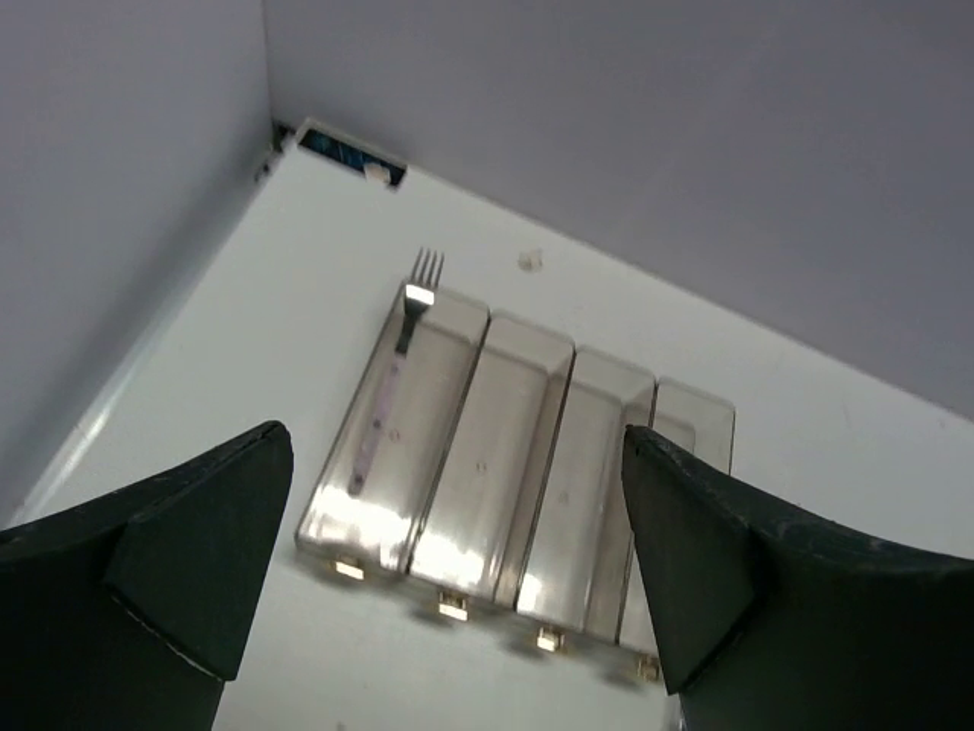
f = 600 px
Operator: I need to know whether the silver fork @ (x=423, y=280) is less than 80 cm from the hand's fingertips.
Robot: yep
